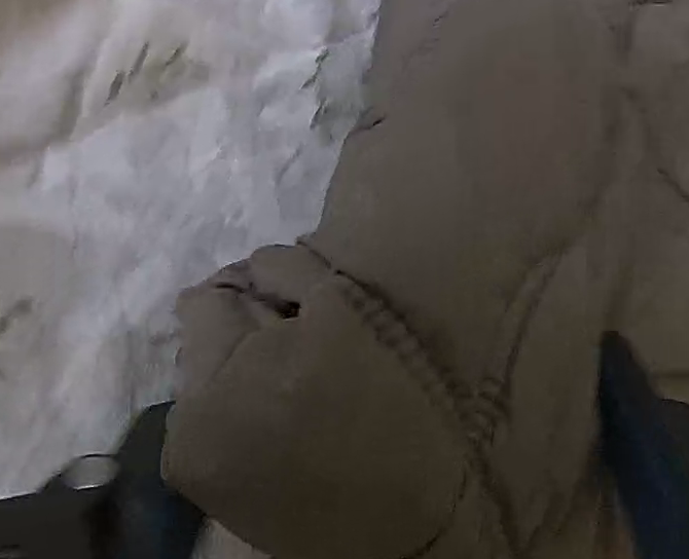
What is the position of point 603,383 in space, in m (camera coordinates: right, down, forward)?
(0.045, 0.019, 0.104)

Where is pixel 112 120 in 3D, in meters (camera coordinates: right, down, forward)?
(-0.051, -0.033, 0.128)

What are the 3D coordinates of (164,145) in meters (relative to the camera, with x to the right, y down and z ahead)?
(-0.041, -0.029, 0.136)

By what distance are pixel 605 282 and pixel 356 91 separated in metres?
0.099

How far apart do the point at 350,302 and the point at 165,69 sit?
80mm

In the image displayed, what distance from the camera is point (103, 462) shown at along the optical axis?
87 mm

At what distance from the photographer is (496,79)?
0.115 metres

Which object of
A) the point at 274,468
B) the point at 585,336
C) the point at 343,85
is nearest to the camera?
the point at 274,468

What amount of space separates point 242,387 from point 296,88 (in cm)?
10.2

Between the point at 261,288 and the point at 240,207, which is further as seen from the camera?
the point at 240,207

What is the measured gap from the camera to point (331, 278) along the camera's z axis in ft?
0.327

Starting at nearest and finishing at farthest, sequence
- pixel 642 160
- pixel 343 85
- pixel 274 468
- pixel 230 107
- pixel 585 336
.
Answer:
pixel 274 468, pixel 585 336, pixel 642 160, pixel 230 107, pixel 343 85

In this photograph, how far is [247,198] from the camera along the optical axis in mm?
149

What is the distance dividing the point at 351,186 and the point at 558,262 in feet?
0.131

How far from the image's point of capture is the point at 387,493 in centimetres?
8.8

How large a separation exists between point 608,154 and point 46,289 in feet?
0.378

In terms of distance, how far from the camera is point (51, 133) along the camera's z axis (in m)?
0.117

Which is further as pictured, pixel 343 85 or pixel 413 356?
pixel 343 85

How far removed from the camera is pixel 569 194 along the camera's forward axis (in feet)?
0.369

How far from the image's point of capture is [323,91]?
172mm

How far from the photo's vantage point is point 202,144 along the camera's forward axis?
14.3cm

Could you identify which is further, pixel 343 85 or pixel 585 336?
pixel 343 85

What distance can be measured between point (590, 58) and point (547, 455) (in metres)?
0.082
